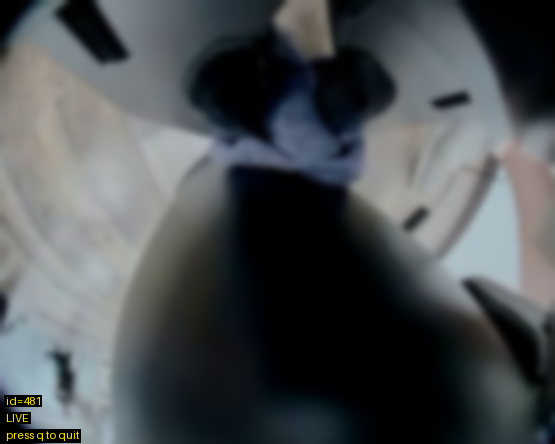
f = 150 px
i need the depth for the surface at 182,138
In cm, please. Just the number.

11.8

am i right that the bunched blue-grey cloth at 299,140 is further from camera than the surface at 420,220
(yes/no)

no

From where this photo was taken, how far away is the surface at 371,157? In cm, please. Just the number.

17.6

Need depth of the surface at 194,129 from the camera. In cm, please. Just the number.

6.8

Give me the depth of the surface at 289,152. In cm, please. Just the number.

7.8

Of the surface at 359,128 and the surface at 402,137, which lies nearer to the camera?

surface at 359,128

